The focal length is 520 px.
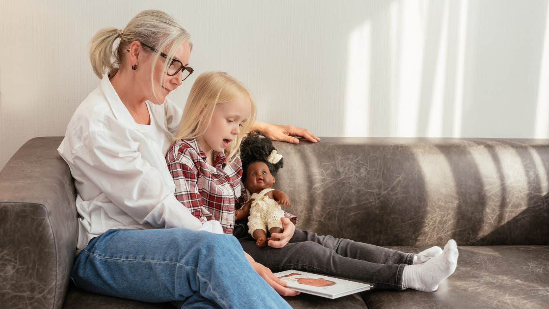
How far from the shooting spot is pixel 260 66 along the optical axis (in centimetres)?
211

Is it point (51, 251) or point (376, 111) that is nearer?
point (51, 251)

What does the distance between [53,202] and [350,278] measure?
0.87 metres

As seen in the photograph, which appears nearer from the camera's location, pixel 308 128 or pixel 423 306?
pixel 423 306

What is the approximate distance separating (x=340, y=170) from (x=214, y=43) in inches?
27.9

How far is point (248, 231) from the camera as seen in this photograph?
5.65ft

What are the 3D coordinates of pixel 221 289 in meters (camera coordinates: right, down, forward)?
(-0.12, 0.30, 1.16)

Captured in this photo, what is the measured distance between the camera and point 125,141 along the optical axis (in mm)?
1420

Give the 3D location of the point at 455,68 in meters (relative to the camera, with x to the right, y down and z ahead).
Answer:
(0.78, -0.37, 2.23)

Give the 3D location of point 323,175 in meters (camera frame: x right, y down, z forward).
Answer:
(0.18, 0.08, 1.92)

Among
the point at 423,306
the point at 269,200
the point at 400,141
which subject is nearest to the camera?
the point at 423,306

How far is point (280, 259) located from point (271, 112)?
2.42 feet

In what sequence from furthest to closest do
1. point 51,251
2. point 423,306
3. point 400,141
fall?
point 400,141 → point 423,306 → point 51,251

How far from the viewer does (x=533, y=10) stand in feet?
7.30

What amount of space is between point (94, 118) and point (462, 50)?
1.56 meters

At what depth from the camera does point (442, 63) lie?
7.28 feet

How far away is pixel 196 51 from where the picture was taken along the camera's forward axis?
2049 mm

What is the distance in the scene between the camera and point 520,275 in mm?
1642

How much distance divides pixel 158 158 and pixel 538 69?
5.71 feet

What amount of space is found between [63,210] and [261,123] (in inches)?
36.4

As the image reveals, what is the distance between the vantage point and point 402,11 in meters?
2.16

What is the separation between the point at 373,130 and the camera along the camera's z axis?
2244mm

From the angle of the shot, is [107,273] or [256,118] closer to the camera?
[107,273]
